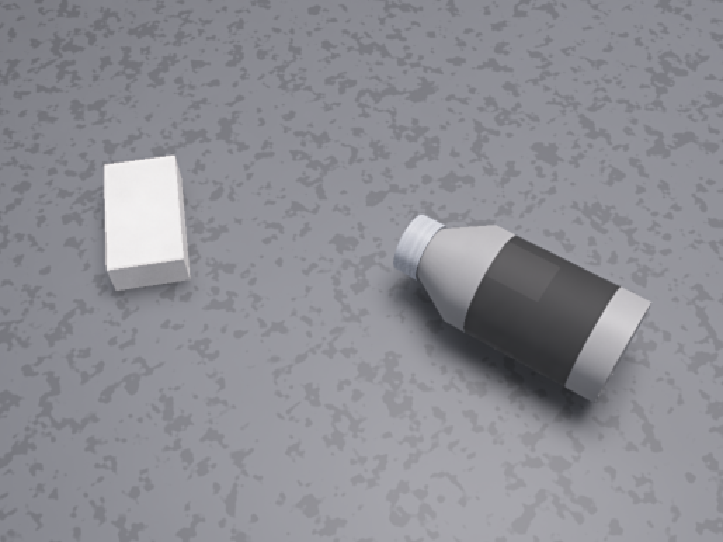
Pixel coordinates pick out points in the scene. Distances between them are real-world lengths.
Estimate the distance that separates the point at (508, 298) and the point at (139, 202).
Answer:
Approx. 0.20 m
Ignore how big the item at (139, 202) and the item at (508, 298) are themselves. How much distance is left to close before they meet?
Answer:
Approx. 0.11 m
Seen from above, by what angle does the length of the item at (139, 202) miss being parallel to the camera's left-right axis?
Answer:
Approx. 80 deg
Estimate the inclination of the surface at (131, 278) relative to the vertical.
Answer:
Approx. 0 deg
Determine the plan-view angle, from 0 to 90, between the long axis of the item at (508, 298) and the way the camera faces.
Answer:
Approx. 55 deg
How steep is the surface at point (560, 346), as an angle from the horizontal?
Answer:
Approx. 57 deg
